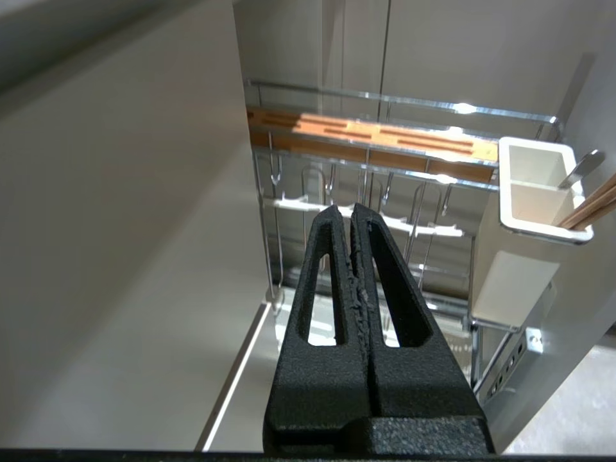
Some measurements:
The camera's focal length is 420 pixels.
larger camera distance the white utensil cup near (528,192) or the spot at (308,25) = the spot at (308,25)
